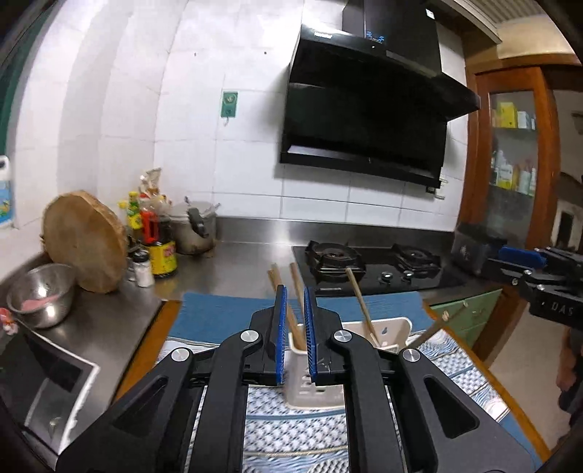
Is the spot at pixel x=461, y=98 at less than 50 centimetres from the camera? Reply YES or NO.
NO
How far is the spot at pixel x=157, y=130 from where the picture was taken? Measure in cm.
84.9 centimetres or so.
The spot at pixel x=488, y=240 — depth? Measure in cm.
79.0 centimetres from the camera.
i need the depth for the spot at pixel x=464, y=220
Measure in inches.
Roughly 46.5 inches from the viewpoint.
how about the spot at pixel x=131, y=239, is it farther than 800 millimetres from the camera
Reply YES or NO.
NO
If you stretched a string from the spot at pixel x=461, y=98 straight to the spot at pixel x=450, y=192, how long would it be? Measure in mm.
About 656 millimetres, straight-line.
